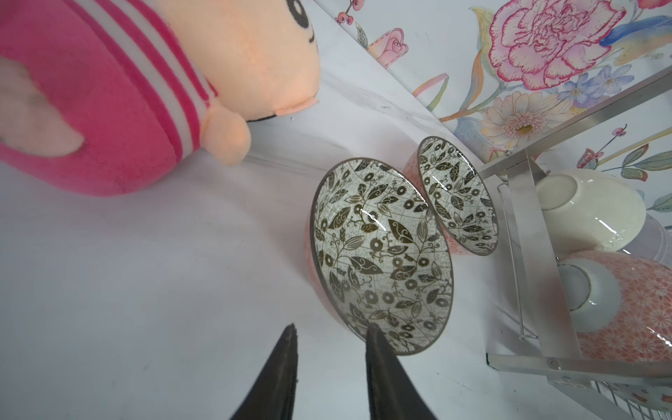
Straight-line distance, point (63,278) to point (387,344)?
Options: 278 mm | 516 mm | 80 mm | 149 mm
149 mm

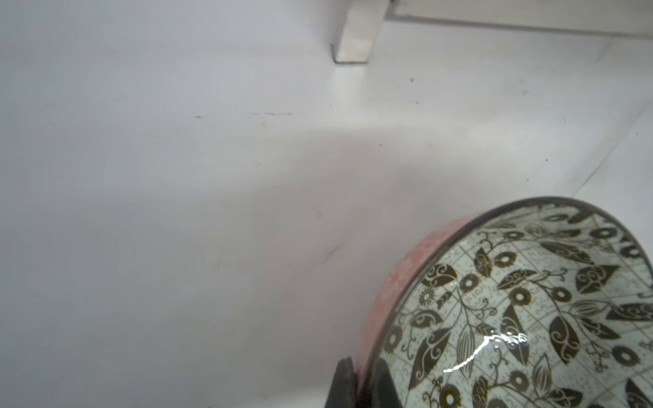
Straight-line distance, point (601,82) to point (35,178)?
Options: 332 mm | 723 mm
332 mm

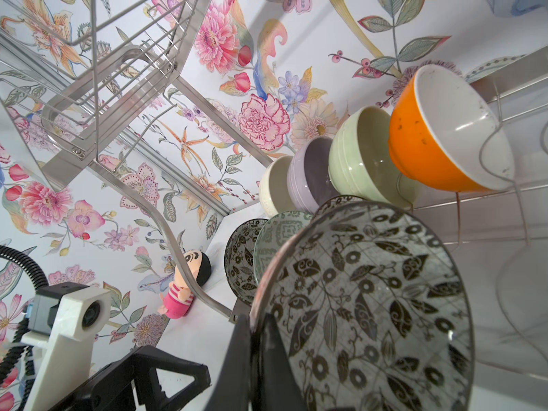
Straight-line distance, point (175,294) to point (449,51)?
Options: 719 mm | 428 mm
719 mm

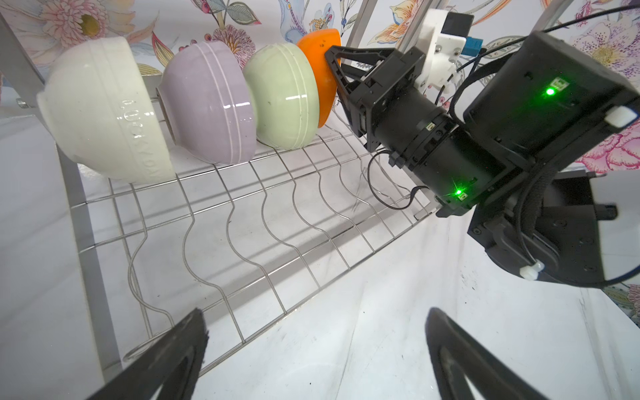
Straight-line distance, point (106,194) to point (300,239)?
Options: 106 mm | 433 mm | 214 mm | 52 mm
214 mm

